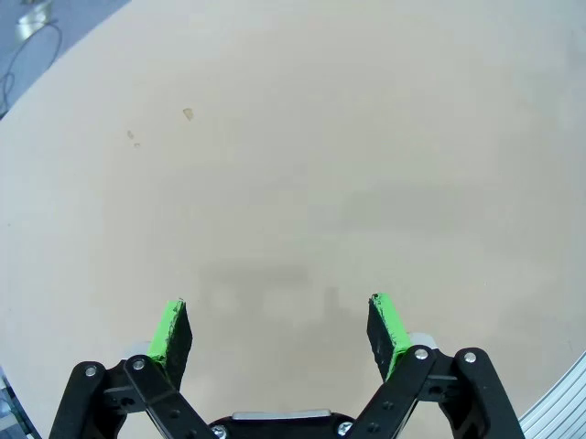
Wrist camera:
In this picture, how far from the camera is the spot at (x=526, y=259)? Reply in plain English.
Looks like 241 millimetres.
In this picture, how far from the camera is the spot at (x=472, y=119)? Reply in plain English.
Looks like 252 millimetres.
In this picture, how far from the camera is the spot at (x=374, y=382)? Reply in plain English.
Looks like 241 millimetres.
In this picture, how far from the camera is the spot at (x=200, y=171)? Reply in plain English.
Looks like 261 millimetres.
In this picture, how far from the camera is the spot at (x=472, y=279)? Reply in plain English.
Looks like 243 millimetres.
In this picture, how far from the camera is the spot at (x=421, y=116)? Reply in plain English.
Looks like 255 millimetres.
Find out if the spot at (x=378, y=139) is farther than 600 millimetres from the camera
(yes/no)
No
